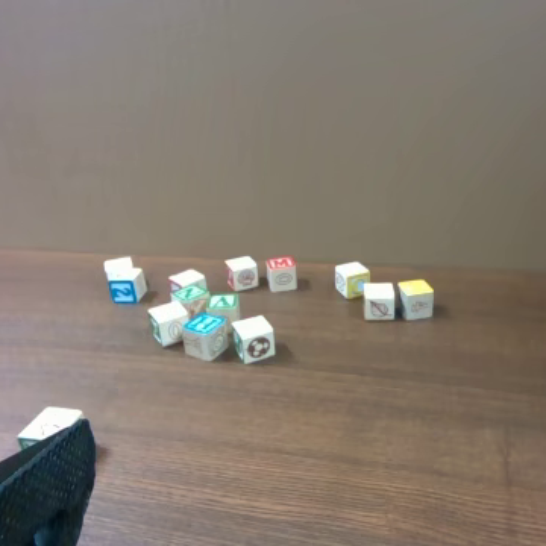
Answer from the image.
lateral gap to the pale cube seen at (55, 414)	left: 19.7 cm
axial distance tip to the cat cube seen at (416, 288)	38.4 cm
lateral correction for the cat cube seen at (416, 288)	right
